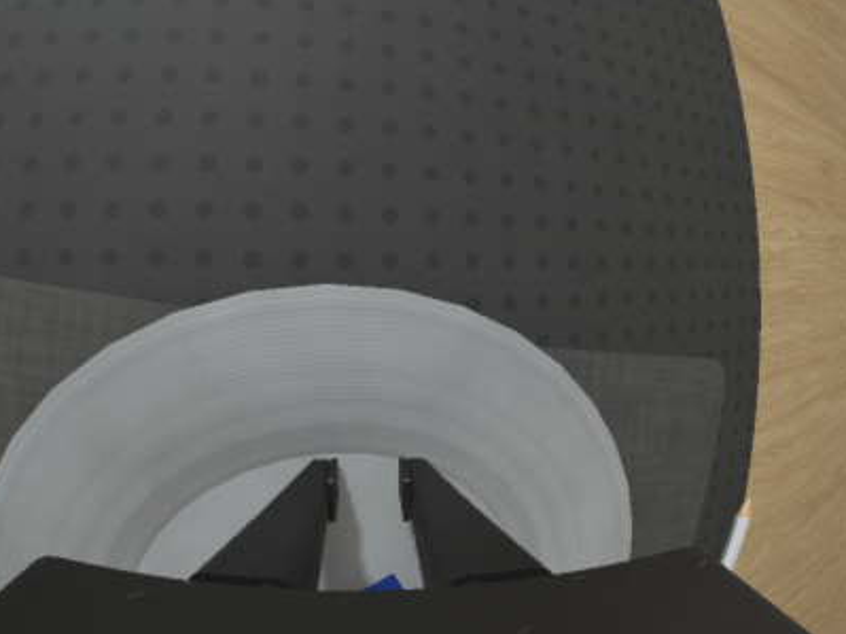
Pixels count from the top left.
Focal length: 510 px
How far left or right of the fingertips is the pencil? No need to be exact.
The TCP must translate sideways to align with the pencil, by 217mm right.
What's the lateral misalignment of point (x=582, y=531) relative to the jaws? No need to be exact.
I need to move sideways to line up with point (x=582, y=531), and the move is 87mm right.
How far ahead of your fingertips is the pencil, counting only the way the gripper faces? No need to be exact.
The forward offset of the pencil from the gripper's fingertips along the tool axis is 61mm.
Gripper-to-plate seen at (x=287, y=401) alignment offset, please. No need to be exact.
You point straight at the plate after moving 25mm left and 27mm up.
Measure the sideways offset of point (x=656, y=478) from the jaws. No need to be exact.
Measured sideways from the fingers, the position of point (x=656, y=478) is 137mm right.
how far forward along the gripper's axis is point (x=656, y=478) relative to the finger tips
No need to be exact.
Counting only the direction the gripper points, point (x=656, y=478) is ahead of the jaw tips by 46mm.
